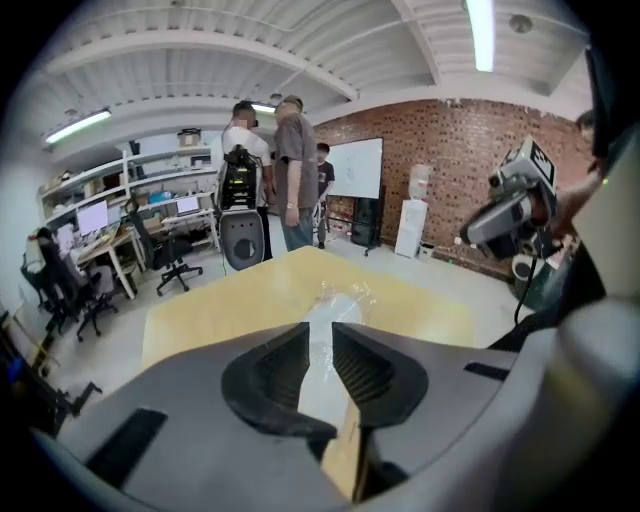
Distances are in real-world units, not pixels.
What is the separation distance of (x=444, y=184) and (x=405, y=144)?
35.44 inches

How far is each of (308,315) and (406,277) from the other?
6.045 ft

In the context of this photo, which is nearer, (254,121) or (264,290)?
(264,290)

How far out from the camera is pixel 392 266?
2012 millimetres

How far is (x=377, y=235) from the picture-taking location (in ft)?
8.386

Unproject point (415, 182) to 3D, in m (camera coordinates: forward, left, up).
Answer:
(1.872, -1.358, 0.983)

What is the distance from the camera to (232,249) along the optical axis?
101.9cm

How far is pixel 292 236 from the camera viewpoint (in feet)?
3.718

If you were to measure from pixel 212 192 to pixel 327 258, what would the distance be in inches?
111.37

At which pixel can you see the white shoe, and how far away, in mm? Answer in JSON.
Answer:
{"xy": [335, 302], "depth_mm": 319}

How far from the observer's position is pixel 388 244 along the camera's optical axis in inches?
106.92

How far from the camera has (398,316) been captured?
0.947 ft

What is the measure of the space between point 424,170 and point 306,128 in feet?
6.029

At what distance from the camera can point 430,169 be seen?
1.765 meters

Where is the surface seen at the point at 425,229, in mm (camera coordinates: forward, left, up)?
(2196, -1714, 344)

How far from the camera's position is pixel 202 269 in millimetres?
1770

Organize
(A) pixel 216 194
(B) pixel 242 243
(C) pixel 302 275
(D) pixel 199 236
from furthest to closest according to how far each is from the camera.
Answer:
1. (D) pixel 199 236
2. (B) pixel 242 243
3. (A) pixel 216 194
4. (C) pixel 302 275

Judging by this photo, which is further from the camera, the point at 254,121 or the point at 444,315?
the point at 254,121
